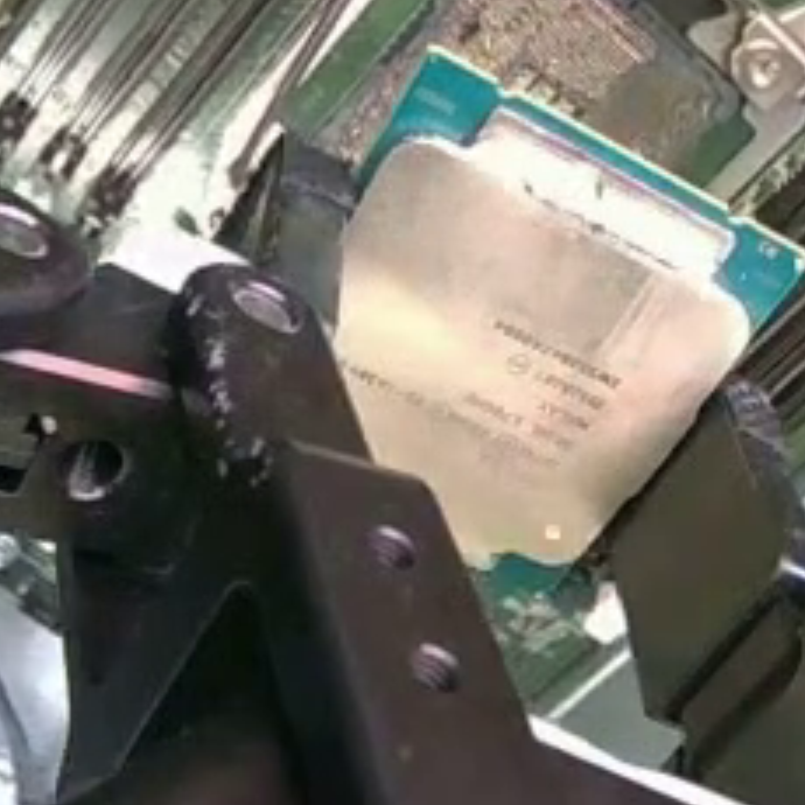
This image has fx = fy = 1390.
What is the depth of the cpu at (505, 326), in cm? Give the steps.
True size ~ 4.2 cm
Opposite edges: (348, 236), (685, 430)
Size in pixels = sqrt((685 - 348)**2 + (430 - 236)**2) = 389 px
Depth = focal length * true size / size in pixels = 1390 * 4.2 / 389 = 15.0 cm
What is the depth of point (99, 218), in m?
0.247
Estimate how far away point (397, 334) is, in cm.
14.5
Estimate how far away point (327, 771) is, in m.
0.074
